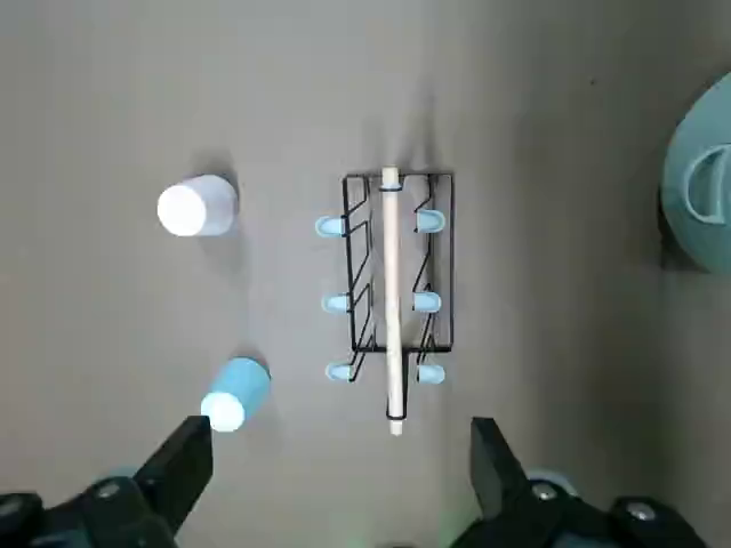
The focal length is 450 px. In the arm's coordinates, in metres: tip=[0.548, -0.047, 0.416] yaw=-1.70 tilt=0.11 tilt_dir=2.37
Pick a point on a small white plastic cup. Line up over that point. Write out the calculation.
Small white plastic cup: at (199, 206)
Where the gripper would land: (389, 248)
Error right in the picture ≈ -0.205 m
Error up in the picture ≈ 0.060 m
Picture right, in the arm's axes = (cos(yaw), sin(yaw)) = (cos(-1.70), sin(-1.70)) = (-0.129, -0.992)
Picture up, in the arm's axes = (-sin(yaw), cos(yaw)) = (0.992, -0.129)
Move = error right * picture right + error up * picture up = -0.205 * (-0.129, -0.992) + 0.060 * (0.992, -0.129) = (0.086, 0.196) m
Goal = tip + move = (0.548, -0.047) + (0.086, 0.196) = (0.634, 0.149) m
Distance to move = sqrt(0.086^2 + 0.196^2) = 0.214 m
Lined up already (within 0.02 m)? 0.214 >= 0.02, so no
